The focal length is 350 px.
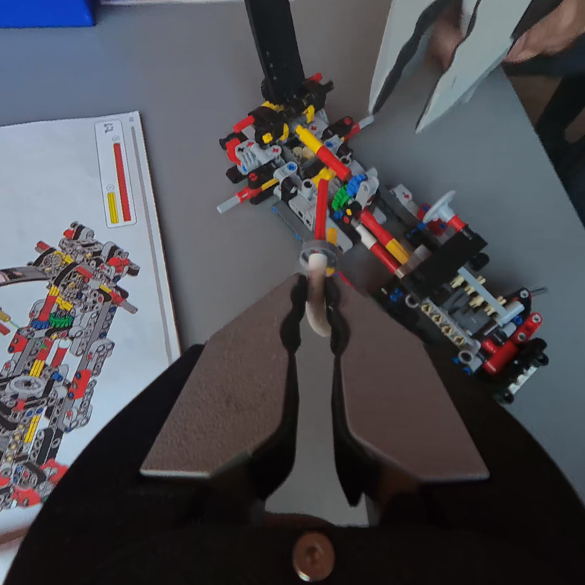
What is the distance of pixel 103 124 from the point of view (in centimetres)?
26.2

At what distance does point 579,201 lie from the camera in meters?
0.300

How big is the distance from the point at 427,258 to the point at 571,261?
149 millimetres

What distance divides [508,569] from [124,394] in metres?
0.192

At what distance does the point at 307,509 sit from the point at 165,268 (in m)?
0.161

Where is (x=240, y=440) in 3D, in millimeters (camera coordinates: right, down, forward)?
(-10, 30, 69)

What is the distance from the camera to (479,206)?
25.9 cm

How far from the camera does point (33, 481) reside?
0.176 meters

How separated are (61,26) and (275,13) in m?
0.216

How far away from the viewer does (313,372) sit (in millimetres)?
207

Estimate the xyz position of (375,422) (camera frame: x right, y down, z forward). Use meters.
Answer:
(0.018, 0.028, 0.072)

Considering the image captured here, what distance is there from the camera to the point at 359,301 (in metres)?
0.112

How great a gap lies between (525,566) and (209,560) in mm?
45

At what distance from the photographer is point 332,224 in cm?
23.2

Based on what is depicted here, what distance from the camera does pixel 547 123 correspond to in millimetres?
480

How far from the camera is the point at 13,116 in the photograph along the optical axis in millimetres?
262

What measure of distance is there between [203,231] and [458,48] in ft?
0.601

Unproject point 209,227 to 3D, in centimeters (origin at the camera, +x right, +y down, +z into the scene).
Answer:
(-5.4, -4.2, 24.0)
